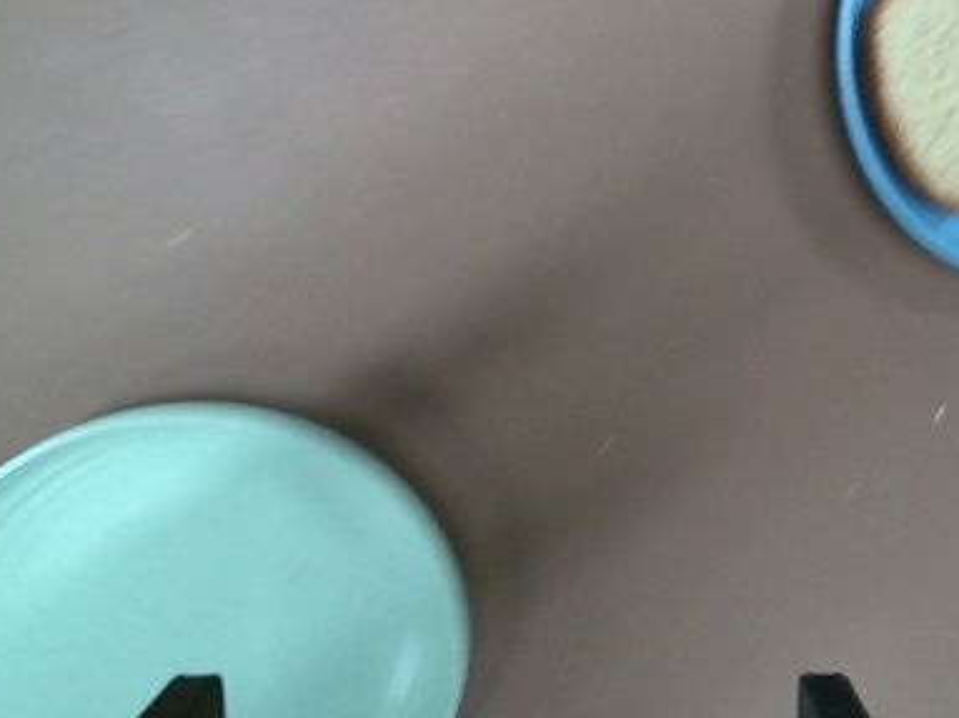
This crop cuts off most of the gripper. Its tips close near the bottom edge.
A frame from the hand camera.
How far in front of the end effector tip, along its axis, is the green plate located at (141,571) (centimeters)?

19.0 centimeters

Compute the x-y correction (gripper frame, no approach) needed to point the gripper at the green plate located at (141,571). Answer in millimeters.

left by 151 millimeters, down by 45 millimeters

